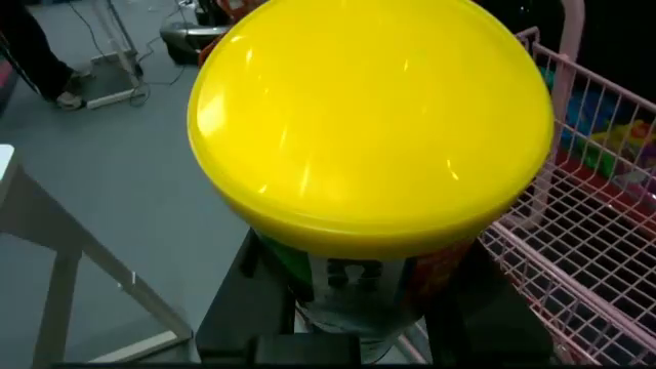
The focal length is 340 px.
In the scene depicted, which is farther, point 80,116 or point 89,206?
point 80,116

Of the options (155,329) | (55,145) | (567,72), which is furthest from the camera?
(55,145)

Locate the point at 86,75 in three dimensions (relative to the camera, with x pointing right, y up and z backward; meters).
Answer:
(-1.767, 0.818, -2.404)

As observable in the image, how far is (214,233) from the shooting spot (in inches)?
51.44

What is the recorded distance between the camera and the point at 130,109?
206.7 centimetres

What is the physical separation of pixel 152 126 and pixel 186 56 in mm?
706

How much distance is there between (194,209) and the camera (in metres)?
1.41

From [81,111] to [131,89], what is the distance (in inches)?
13.54

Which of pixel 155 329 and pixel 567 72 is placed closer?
pixel 567 72

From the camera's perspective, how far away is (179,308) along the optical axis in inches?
43.53

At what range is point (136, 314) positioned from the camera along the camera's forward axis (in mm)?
1147

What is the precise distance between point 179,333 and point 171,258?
1.034ft

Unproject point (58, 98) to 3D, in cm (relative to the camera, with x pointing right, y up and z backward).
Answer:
(-176.1, 57.7, -214.8)

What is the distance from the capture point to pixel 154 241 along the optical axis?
1314 mm

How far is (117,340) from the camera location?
1.09 metres

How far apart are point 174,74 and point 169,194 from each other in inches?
46.64

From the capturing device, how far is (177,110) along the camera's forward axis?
1982mm
